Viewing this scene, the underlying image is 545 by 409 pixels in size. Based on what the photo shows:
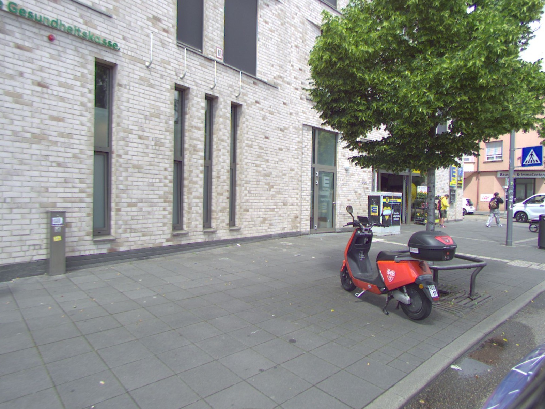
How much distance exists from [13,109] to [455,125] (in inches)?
255

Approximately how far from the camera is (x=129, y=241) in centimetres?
663

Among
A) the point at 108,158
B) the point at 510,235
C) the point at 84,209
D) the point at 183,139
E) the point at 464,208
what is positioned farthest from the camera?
the point at 464,208

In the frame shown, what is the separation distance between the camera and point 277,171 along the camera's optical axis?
410 inches

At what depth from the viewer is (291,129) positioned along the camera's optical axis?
1083 cm

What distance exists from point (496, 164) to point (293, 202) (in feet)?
93.6

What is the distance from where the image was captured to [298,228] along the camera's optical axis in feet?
36.9

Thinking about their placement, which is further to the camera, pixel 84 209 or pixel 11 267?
pixel 84 209

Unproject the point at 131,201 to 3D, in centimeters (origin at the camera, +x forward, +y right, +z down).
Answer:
(666, -284, -5)

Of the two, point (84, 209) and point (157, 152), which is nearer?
point (84, 209)

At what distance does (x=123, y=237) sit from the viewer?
6507 millimetres

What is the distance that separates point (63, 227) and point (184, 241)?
2.71m

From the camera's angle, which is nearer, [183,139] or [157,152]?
[157,152]

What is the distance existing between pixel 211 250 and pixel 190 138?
2.63 metres

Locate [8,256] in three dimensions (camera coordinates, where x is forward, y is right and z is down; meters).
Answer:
(5.04, -4.13, 0.79)

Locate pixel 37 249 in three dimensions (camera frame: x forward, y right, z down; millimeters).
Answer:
(5352, -3871, 710)

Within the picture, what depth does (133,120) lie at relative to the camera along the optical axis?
21.6 feet

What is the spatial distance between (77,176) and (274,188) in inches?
224

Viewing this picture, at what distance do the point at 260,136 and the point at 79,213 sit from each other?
17.6 ft

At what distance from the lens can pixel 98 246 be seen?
613 centimetres

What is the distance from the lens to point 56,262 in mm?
5395

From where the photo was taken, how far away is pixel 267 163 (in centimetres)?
997

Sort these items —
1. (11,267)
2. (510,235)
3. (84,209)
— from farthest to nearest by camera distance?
(510,235)
(84,209)
(11,267)
